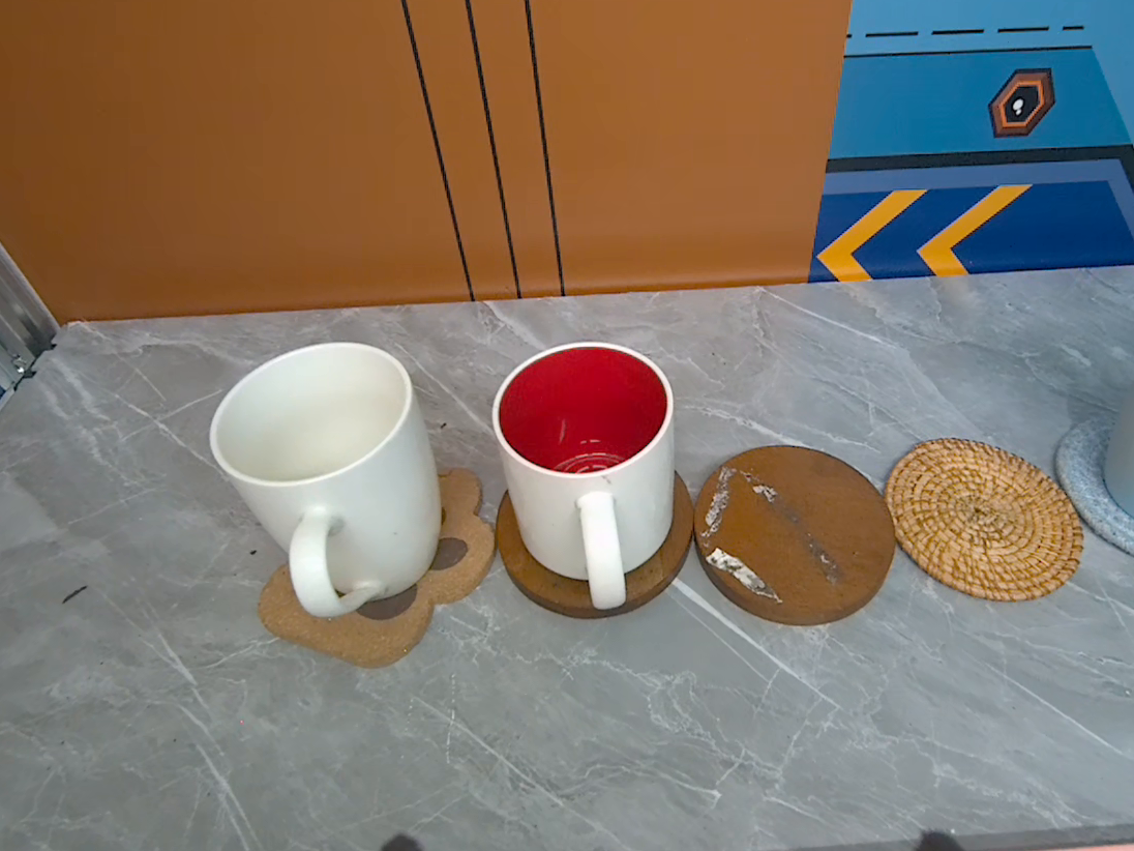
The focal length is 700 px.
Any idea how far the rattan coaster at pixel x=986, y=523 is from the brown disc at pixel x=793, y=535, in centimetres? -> about 11.2 cm
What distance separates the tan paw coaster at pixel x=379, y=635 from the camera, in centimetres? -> about 34.6 cm
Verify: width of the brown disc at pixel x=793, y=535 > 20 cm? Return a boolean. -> false
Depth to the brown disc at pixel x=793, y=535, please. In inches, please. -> about 14.8 in
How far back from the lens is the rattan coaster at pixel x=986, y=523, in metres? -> about 0.391 m
